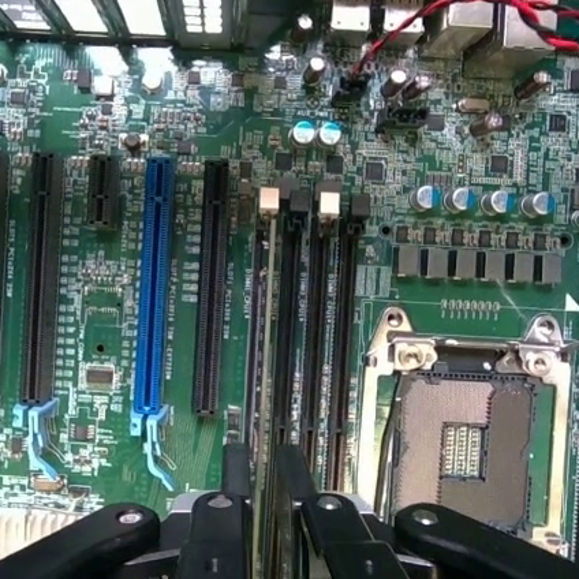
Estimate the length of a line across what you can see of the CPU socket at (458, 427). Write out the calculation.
Physical size ~ 7.8 cm
Edge pixels: (360, 422), (568, 433)
Size in pixels = sqrt((568 - 360)**2 + (433 - 422)**2) = 208 px
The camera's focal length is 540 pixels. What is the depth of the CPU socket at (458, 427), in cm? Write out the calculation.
Depth = focal length * physical size / size in pixels = 540 * 7.8 / 208 = 20.2 cm
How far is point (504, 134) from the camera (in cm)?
19.8
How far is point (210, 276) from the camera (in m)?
0.19
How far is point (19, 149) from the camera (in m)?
0.20
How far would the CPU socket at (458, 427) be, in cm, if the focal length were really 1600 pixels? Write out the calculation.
Depth = focal length * physical size / size in pixels = 1600 * 7.8 / 208 = 60.0 cm
